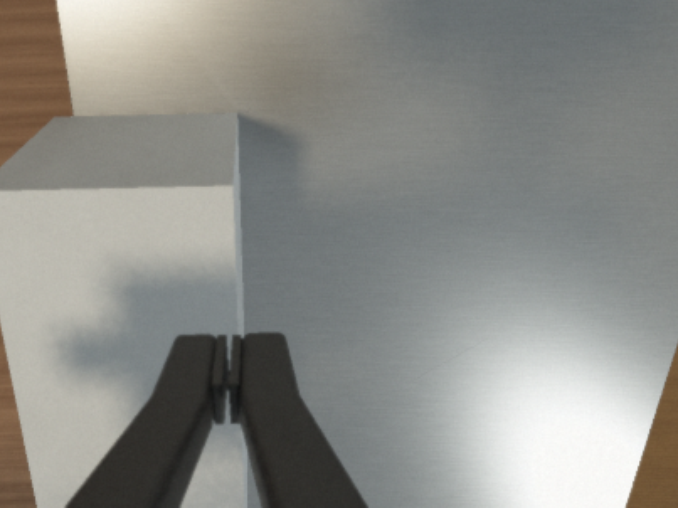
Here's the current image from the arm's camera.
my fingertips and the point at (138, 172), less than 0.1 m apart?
yes
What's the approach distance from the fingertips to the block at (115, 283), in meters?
0.021 m.
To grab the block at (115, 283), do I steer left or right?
The answer is left.
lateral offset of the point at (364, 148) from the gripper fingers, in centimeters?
Something like 3.9 cm to the right.
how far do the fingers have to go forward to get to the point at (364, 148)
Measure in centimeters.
Approx. 8.6 cm.
